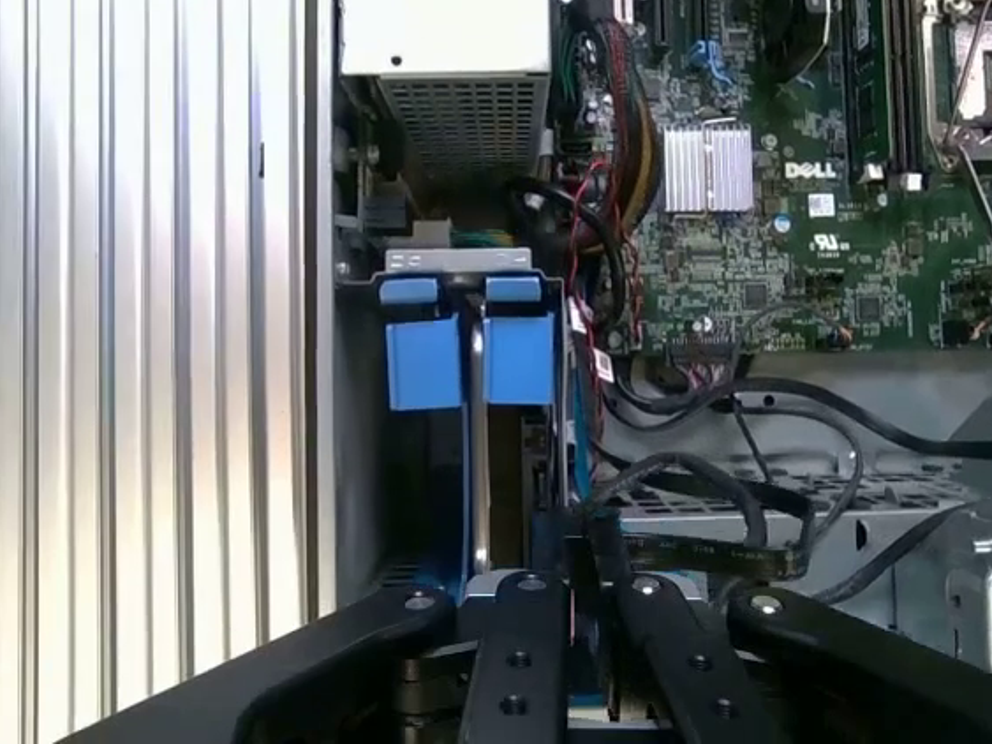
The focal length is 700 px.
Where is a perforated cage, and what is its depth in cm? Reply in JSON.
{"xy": [476, 126], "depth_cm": 25.2}
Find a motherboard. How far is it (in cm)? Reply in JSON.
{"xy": [857, 64], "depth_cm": 34.8}
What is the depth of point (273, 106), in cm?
36.9
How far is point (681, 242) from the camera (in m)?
0.352
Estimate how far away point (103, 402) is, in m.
0.355
